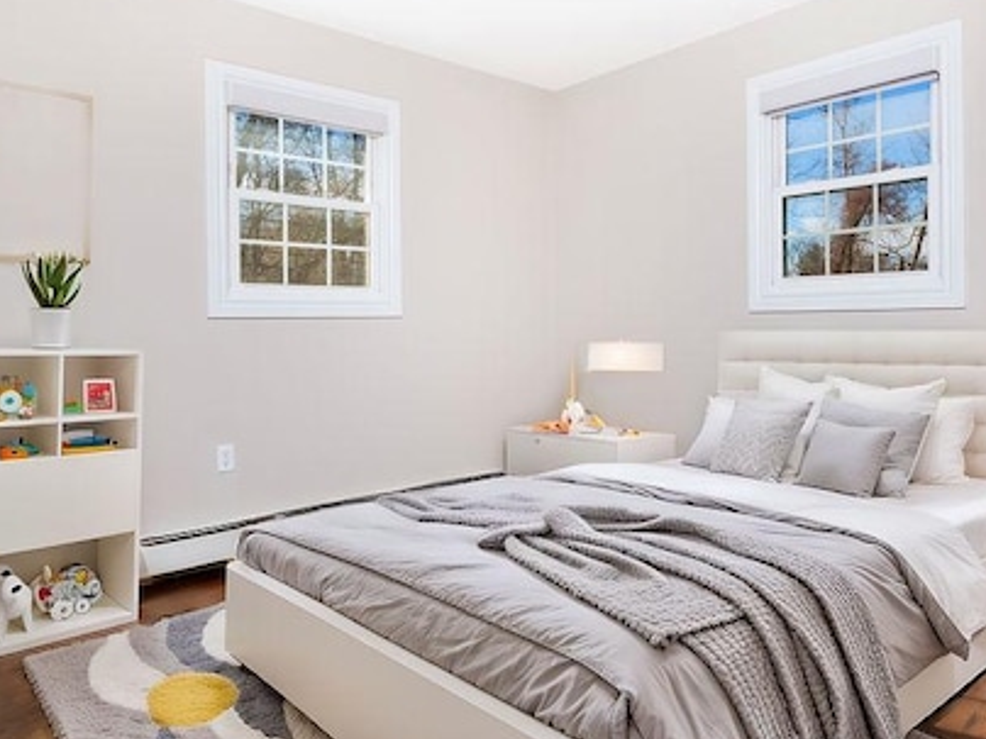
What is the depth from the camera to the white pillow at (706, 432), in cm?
351.2
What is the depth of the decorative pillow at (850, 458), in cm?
288.7
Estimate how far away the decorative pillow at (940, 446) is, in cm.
317.0
